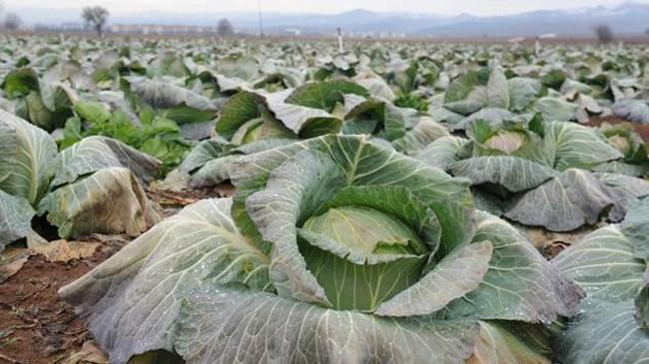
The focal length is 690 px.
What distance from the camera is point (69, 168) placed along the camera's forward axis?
12.2 feet

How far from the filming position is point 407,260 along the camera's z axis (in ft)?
7.29

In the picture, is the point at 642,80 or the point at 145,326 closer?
the point at 145,326

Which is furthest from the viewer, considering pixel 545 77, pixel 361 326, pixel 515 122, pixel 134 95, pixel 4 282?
pixel 545 77

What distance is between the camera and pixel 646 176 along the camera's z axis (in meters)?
5.27

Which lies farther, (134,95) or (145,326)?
(134,95)

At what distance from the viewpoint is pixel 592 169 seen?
4.93m

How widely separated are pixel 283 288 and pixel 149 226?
2.03 m

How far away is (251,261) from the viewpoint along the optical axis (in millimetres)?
2408

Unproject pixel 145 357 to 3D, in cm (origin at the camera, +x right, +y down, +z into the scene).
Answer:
(-57, 56, 220)

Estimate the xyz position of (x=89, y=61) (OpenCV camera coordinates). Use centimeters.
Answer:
(-541, -278, 1580)

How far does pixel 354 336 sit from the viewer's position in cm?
188

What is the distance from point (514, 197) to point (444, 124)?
3.21 metres

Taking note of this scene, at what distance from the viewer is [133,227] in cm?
379

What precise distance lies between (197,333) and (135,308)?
0.34 metres

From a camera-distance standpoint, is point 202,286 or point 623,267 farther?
point 623,267

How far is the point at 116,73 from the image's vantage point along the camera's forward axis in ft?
32.8

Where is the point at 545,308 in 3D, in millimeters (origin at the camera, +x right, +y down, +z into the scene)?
(692, 397, 2148)

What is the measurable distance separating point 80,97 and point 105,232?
2.72 m

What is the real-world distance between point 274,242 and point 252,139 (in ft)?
10.7

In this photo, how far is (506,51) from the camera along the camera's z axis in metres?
30.1

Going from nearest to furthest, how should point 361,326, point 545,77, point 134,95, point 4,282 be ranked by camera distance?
1. point 361,326
2. point 4,282
3. point 134,95
4. point 545,77

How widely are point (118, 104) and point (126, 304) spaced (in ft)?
15.4
